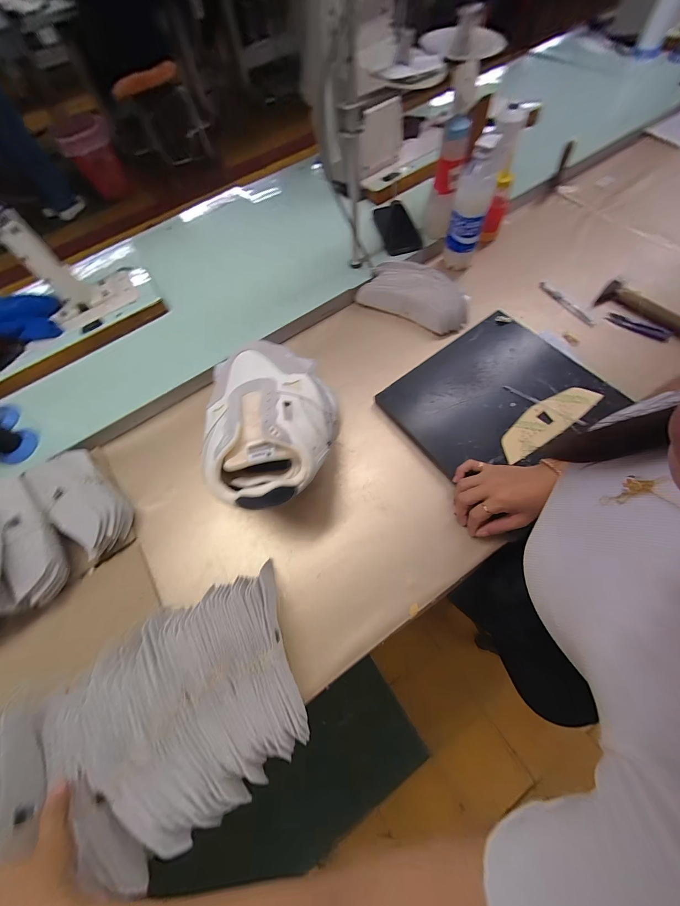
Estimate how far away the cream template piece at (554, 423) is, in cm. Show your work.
Opposite edges: (503, 455), (602, 394)
Actual size ≈ 18.0 cm
Size in pixels = √((602 − 503)² + (455 − 394)²) = 116 px
Focal length ≈ 310 px
Depth = focal length × actual size / size in pixels = 310 × 18.0 / 116 = 48.1 cm
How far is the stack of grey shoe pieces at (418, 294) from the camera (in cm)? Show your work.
Opposite edges: (363, 284), (466, 324)
Actual size ≈ 21.9 cm
Size in pixels = √((466 − 363)² + (324 − 284)²) = 110 px
Depth = focal length × actual size / size in pixels = 310 × 21.9 / 110 = 61.7 cm
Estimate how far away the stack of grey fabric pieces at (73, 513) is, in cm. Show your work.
Opposite edges: (48, 459), (120, 550)
Actual size ≈ 18.3 cm
Size in pixels = √((120 − 48)² + (550 − 459)²) = 116 px
Depth = focal length × actual size / size in pixels = 310 × 18.3 / 116 = 48.9 cm
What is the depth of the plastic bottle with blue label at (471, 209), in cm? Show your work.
Opposite edges: (494, 130), (453, 271)
Actual size ≈ 27.7 cm
Size in pixels = √((494 − 453)² + (271 − 130)²) = 147 px
Depth = focal length × actual size / size in pixels = 310 × 27.7 / 147 = 58.4 cm
